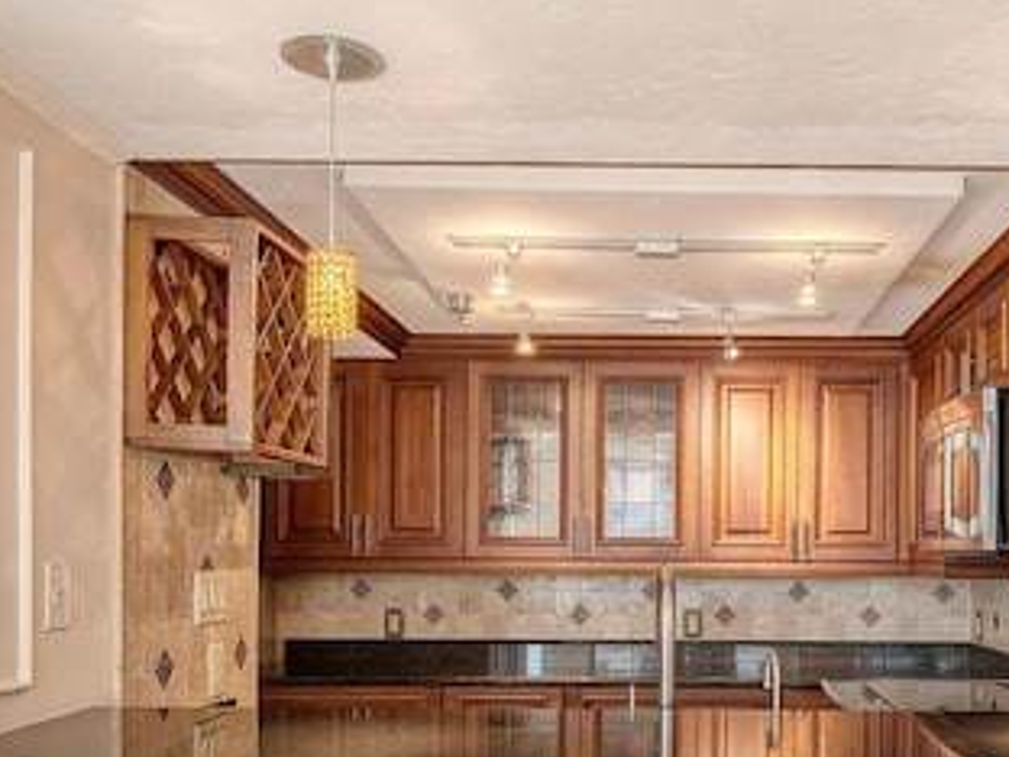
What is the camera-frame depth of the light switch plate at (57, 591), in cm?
213.9
